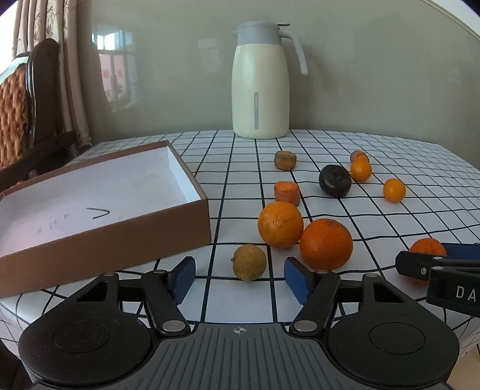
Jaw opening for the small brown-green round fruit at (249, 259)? about 2.4 centimetres
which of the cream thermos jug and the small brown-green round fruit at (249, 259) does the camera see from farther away the cream thermos jug
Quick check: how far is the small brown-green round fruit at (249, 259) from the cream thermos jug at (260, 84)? about 38.7 centimetres
